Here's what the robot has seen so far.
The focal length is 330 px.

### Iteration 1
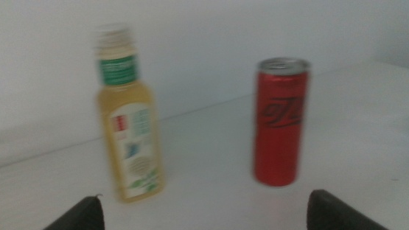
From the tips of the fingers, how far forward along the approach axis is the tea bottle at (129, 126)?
9.7 inches

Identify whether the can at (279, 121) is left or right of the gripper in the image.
Right


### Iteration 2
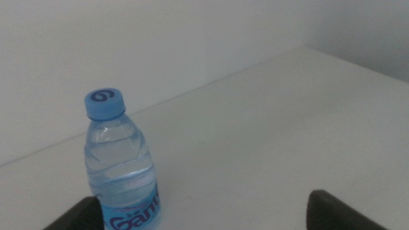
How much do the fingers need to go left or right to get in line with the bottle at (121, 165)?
2.6 inches left

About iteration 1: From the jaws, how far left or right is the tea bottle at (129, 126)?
3.0 inches left

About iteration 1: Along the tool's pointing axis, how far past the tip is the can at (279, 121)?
9.6 inches

